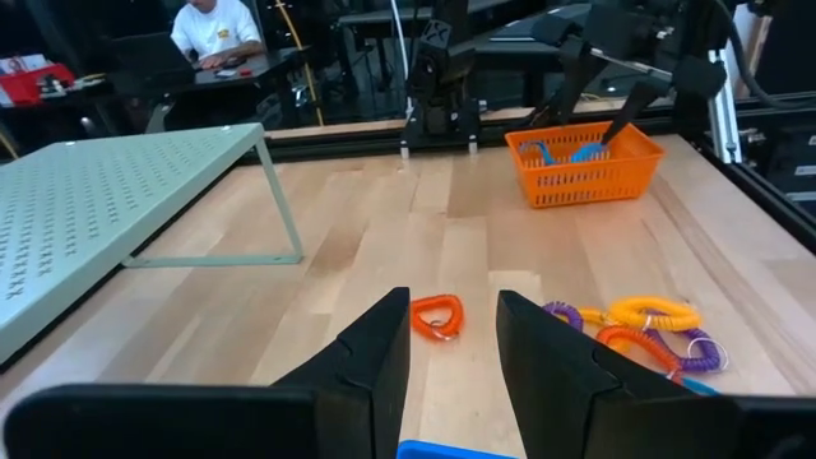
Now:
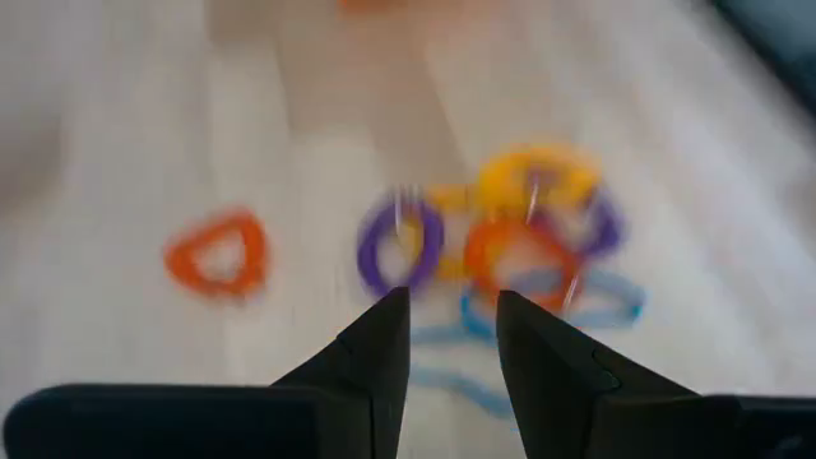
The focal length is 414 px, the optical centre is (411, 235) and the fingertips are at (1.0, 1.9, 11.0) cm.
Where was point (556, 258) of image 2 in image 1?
[662, 362]
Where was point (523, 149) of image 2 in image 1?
[643, 296]
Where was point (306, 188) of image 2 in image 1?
[494, 293]
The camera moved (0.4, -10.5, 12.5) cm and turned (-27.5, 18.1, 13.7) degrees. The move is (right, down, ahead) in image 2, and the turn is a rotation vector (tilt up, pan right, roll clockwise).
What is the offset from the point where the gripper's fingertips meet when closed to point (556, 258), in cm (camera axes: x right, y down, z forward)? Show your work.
In image 1: (662, 362)
Lens distortion: small
Without the rotation = (662, 362) rotated by (27.5, -18.1, -13.7) degrees = (504, 115)
Disparity in y = 115 - 258 = -143 px
Pixels from centre = 115 - 235 = -120 px
Depth = (focal length * move down - pixels from centre * move ahead) / disparity = (414 * (-10.5) - (-120) * 12.5) / (-143) = (-4347 - (-1500)) / (-143) = -2847 / (-143) = 19.9 cm
Right of the camera = (x - centre x) * depth / focal length = (556 - 411) * 19.9 / 414 = 7.0 cm
Down from the camera = (y - centre y) * depth / focal length = (258 - 235) * 19.9 / 414 = 1.1 cm
From the fingertips = (right, down, depth) - fingertips = (7.0, 1.1, 19.9) - (1.0, 1.9, 11.0) = (6.0, -0.8, 8.9) cm
Between the fingers? no
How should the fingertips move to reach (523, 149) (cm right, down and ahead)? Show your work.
In image 1: (643, 296)
Lens distortion: small
Without the rotation = (643, 296) rotated by (27.5, -18.1, -13.7) degrees = (486, 56)
Disparity in y = 56 - 149 = -93 px
Pixels from centre = 56 - 235 = -179 px
Depth = (focal length * move down - pixels from centre * move ahead) / disparity = (414 * (-10.5) - (-179) * 12.5) / (-93) = (-4347 - (-2237.5)) / (-93) = -2109.5 / (-93) = 22.7 cm
Right of the camera = (x - centre x) * depth / focal length = (523 - 411) * 22.7 / 414 = 6.1 cm
Down from the camera = (y - centre y) * depth / focal length = (149 - 235) * 22.7 / 414 = -4.7 cm
From the fingertips = (right, down, depth) - fingertips = (6.1, -4.7, 22.7) - (1.0, 1.9, 11.0) = (5.1, -6.6, 11.7) cm
Between the fingers? no
